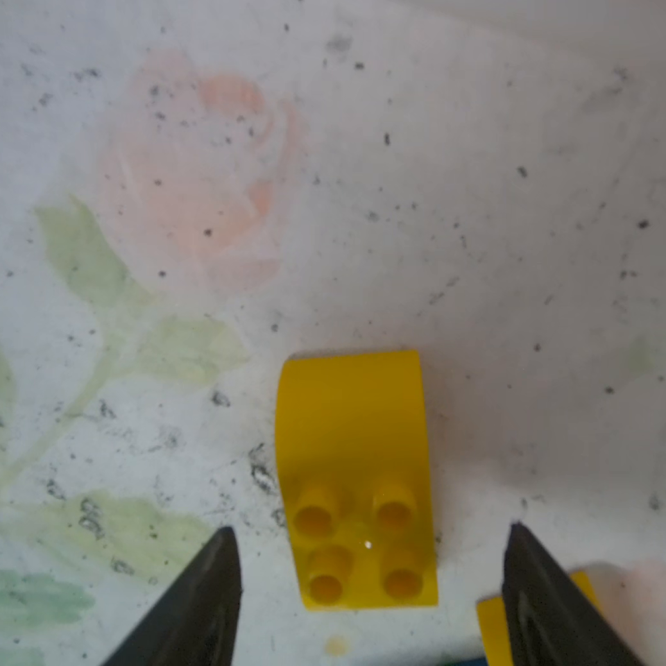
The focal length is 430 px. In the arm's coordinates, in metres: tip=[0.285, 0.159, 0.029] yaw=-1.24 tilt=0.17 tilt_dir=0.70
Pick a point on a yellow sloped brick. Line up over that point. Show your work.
Yellow sloped brick: pixel (355, 482)
Going straight down, the gripper lands at: (375, 540)
Gap right in the picture ≈ -0.005 m
Gap up in the picture ≈ 0.013 m
Picture right, in the arm's axes = (cos(yaw), sin(yaw)) = (cos(-1.24), sin(-1.24)) = (0.325, -0.946)
Picture up, in the arm's axes = (-sin(yaw), cos(yaw)) = (0.946, 0.325)
Move = gap right * picture right + gap up * picture up = -0.005 * (0.325, -0.946) + 0.013 * (0.946, 0.325) = (0.011, 0.009) m
Target = tip + move = (0.285, 0.159) + (0.011, 0.009) = (0.296, 0.168) m
Distance to move = sqrt(0.011^2 + 0.009^2) = 0.014 m
Lined up already (within 0.02 m)? 0.014 < 0.02, so yes
